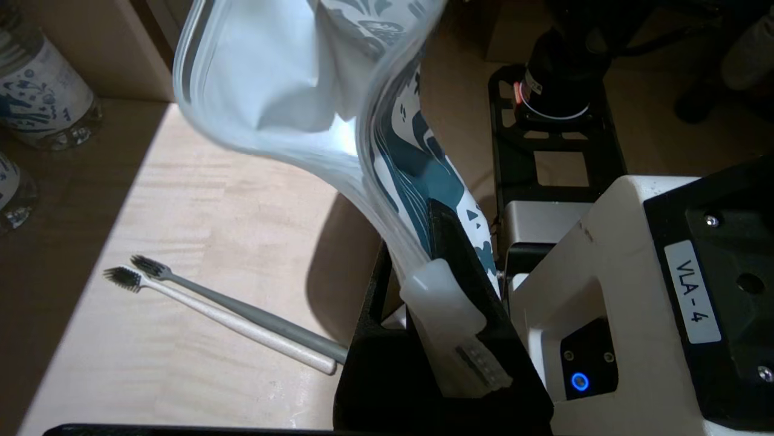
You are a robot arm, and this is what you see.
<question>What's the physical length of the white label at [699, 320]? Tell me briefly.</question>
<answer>I'd say 1.6 in.</answer>
